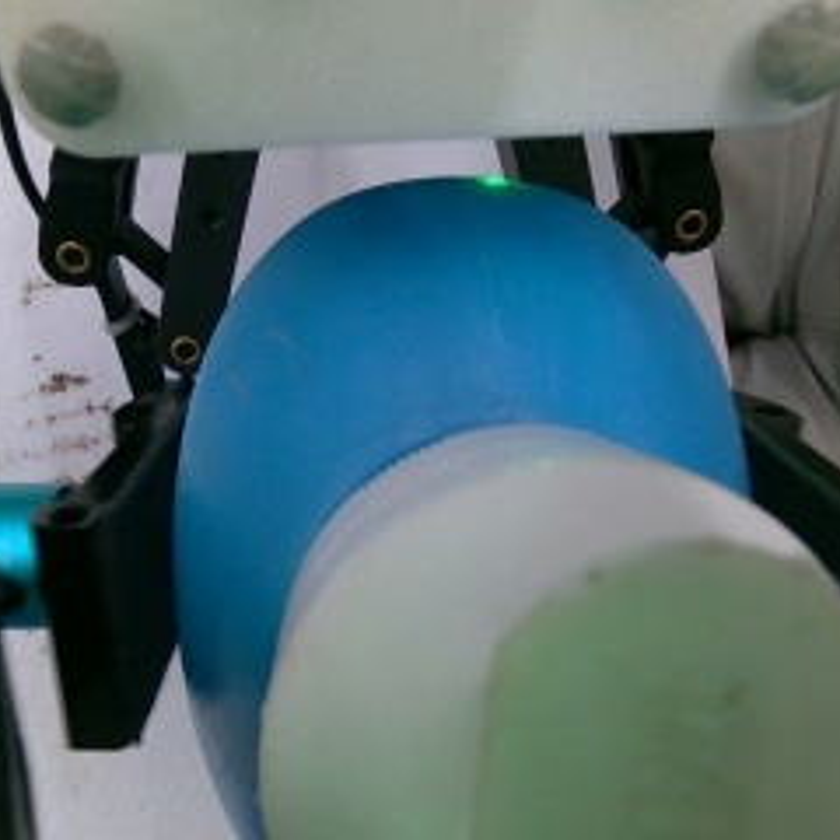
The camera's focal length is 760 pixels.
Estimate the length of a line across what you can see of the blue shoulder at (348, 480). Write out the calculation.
Real size: about 6.7 cm
Endpoints: (180, 601), (656, 262)
Size in the image = sqrt((656 - 180)^2 + (601 - 262)^2) = 584 px
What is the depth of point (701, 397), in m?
0.085
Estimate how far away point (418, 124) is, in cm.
6.3
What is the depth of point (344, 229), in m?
0.085
